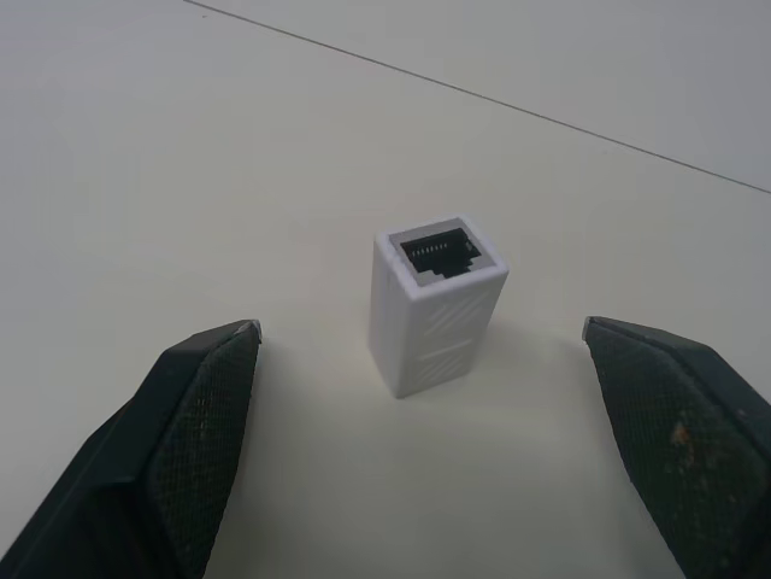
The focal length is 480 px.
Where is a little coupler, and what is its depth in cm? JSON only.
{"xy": [435, 304], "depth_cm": 8.5}
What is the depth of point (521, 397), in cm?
11.0
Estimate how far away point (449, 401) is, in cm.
11.0
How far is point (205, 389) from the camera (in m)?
0.070
